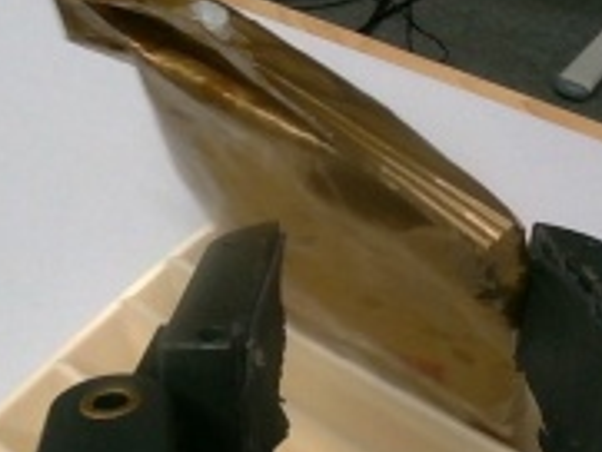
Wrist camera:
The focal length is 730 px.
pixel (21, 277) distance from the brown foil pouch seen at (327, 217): 24.2 centimeters.
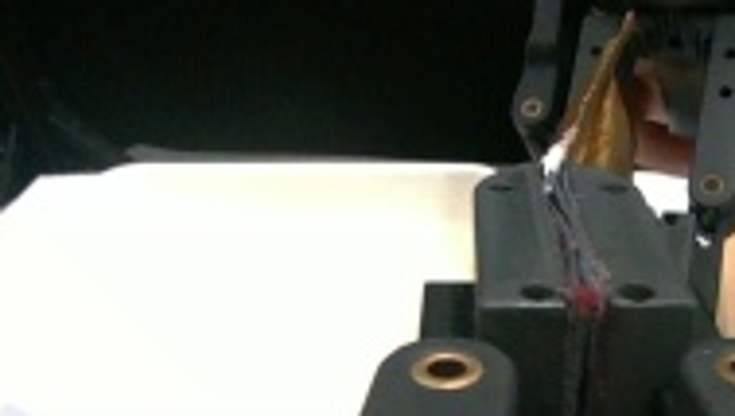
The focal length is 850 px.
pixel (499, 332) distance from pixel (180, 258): 41.4 centimeters.
